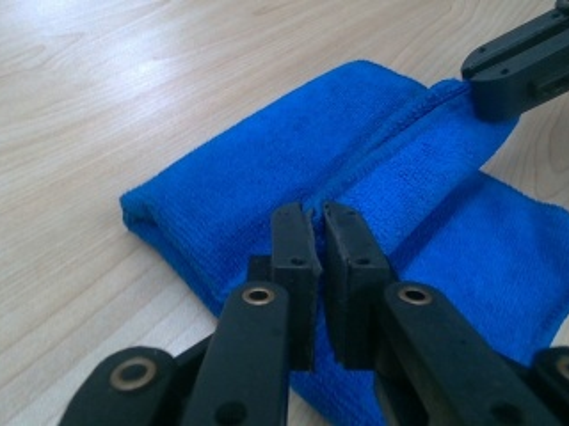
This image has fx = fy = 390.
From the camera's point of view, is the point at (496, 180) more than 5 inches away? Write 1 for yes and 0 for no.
1
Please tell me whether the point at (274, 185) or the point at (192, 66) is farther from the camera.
The point at (192, 66) is further.
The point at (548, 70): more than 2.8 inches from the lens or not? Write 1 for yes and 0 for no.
1
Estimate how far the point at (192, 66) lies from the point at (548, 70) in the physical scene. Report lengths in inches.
Somewhere around 7.2 inches.
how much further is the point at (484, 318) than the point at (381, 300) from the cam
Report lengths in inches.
Estimated 2.6 inches.
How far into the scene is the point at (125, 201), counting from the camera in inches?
It's 6.0 inches away.
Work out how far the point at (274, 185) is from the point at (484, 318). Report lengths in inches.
3.6 inches or so.
